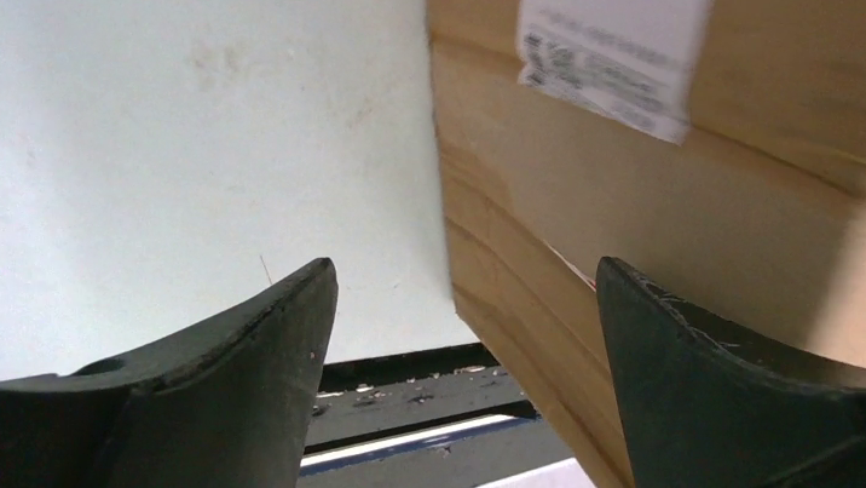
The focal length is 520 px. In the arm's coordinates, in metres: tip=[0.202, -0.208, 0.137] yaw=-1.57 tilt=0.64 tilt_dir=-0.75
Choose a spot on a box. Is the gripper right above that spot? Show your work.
Box: pixel (800, 219)
Where the gripper would land: (349, 146)
Gap right in the image ≈ 0.042 m
Gap up in the image ≈ 0.034 m (measured parallel to the ground, though from here the point appears below the landing spot)
Image right, in the arm's axes = (cos(yaw), sin(yaw)) = (cos(-1.57), sin(-1.57)) = (0.001, -1.000)
Image up, in the arm's axes = (-sin(yaw), cos(yaw)) = (1.000, 0.001)
Move = gap right × image right + gap up × image up = 0.042 × (0.001, -1.000) + 0.034 × (1.000, 0.001) = (0.034, -0.042) m
New position = tip + move = (0.202, -0.208) + (0.034, -0.042) = (0.236, -0.250) m
Length of the move = √(0.034² + (-0.042)²) = 0.054 m
Lined up (within 0.02 m)? 0.054 ≥ 0.02, so no
